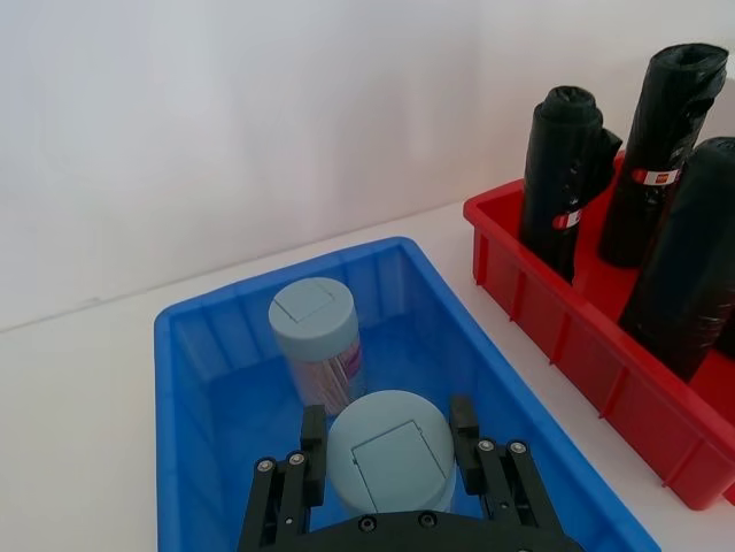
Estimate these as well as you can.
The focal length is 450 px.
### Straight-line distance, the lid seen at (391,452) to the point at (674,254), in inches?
Somewhere around 6.2 inches.

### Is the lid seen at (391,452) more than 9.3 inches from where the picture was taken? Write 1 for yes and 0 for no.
0

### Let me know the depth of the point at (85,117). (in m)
About 0.306 meters.

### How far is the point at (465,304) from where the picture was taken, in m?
0.365 meters from the camera.

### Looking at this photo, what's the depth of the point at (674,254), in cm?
Depth: 20.7 centimeters.

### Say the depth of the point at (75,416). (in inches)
12.3 inches or so.

